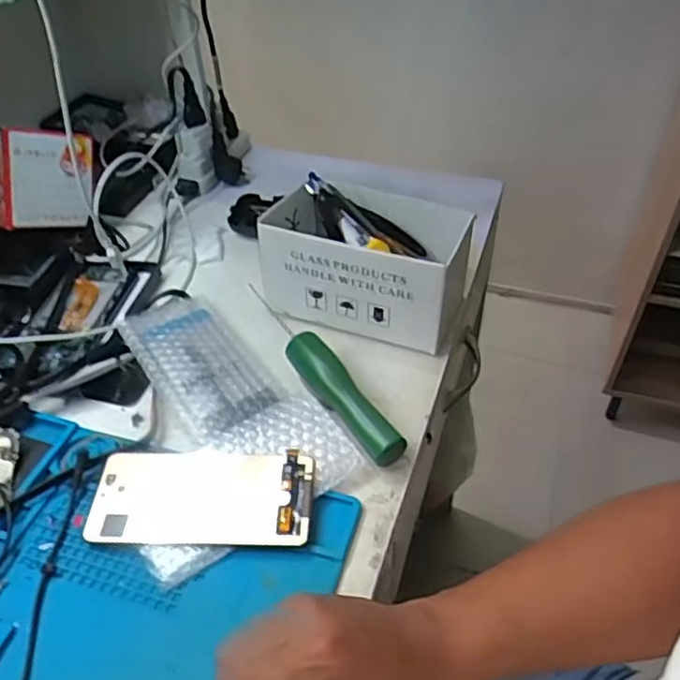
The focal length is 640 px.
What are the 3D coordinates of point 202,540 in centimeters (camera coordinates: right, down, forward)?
(-9.5, 13.9, 44.4)

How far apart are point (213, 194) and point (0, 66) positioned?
258 mm

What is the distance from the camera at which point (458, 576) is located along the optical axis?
46.88 inches

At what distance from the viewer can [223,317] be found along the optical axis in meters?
0.615

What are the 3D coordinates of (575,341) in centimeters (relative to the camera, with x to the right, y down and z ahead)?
(59.5, 0.4, 161.7)

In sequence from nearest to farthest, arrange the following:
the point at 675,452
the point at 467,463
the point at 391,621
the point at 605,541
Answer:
the point at 391,621
the point at 605,541
the point at 467,463
the point at 675,452

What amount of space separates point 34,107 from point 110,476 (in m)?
0.441

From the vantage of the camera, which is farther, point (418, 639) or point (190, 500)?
point (190, 500)

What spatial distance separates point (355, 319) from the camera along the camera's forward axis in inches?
23.19

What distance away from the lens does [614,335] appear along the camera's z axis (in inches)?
62.64

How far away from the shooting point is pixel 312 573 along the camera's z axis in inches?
16.99

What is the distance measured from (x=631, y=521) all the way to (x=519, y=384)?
1.102 m

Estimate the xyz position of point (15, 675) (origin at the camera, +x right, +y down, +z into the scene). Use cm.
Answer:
(-19.8, 20.5, 39.0)

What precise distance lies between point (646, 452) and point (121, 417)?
4.102 ft

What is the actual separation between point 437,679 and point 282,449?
19.4 cm

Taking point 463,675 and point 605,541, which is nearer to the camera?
point 463,675

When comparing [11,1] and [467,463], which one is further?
[467,463]

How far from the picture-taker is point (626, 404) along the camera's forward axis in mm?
1381

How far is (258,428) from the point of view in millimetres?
506

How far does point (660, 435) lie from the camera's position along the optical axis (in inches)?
55.76

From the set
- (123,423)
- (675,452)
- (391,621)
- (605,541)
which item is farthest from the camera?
(675,452)

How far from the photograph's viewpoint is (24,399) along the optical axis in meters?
0.529

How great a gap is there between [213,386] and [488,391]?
103.1 centimetres
